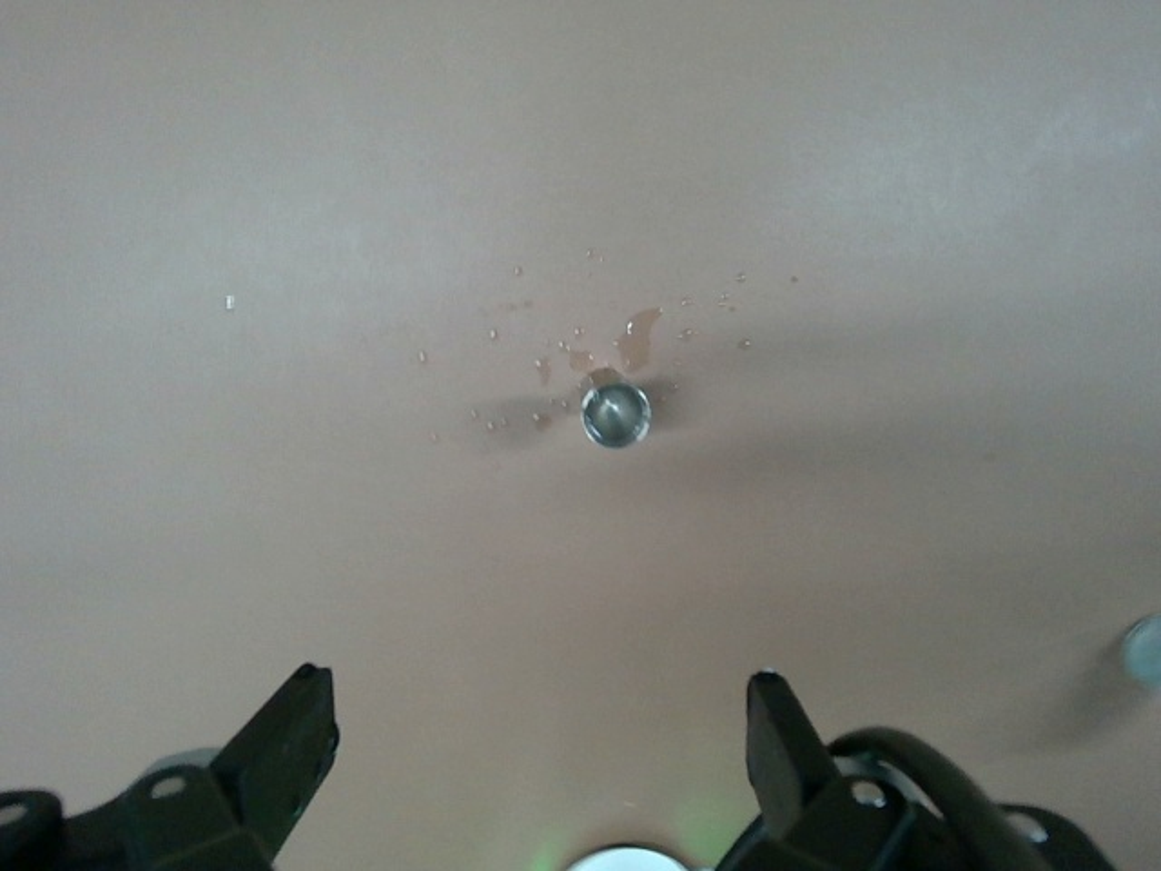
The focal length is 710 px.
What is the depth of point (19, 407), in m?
0.58
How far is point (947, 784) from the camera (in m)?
0.11
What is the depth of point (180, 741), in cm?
65.5
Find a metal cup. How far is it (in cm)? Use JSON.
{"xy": [617, 416], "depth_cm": 49.6}
